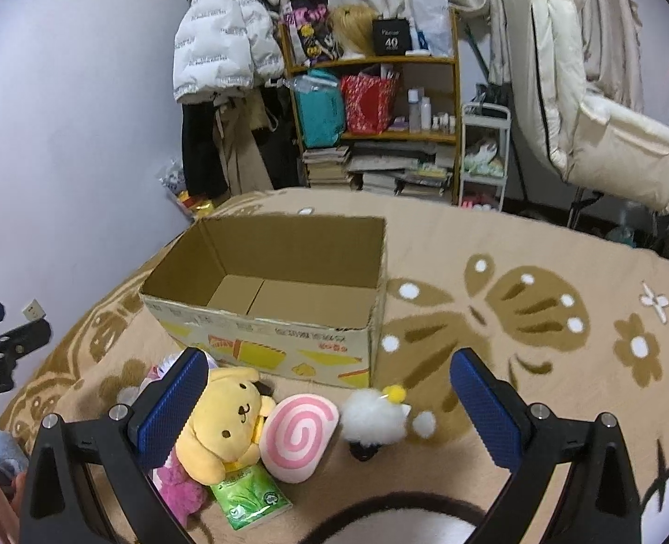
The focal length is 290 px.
If I'm looking through this camera, how far away is the white cart at (486,154)?
(A) 0.957 m (B) 0.198 m (C) 2.104 m (D) 0.435 m

A

checking depth order, point (464,185) or the pink swirl cushion at (300,435) nearer the camera?
(A) the pink swirl cushion at (300,435) (B) point (464,185)

A

If I'm looking through this camera, how far away is the white fluffy toy at (374,416)?
(A) 0.418 m (B) 0.208 m

B

Compare the depth of point (325,454) and the yellow dog plush at (228,419). Which is farther?
(A) the yellow dog plush at (228,419) (B) point (325,454)

B

Has point (332,456) got more than 0.3 m of space between it and the camera?
(A) Yes (B) No

B

What distance is point (472,380) from the camera at?
(A) 0.085 m (B) 0.049 m (C) 0.017 m (D) 0.029 m

A

Please determine whether point (442,132) is closer to the camera than the green tissue pack at (250,496).
(A) Yes (B) No

B

Looking at this photo, what's the depth of point (510,408)?
(A) 0.091 m (B) 0.128 m (C) 0.064 m (D) 0.182 m

C

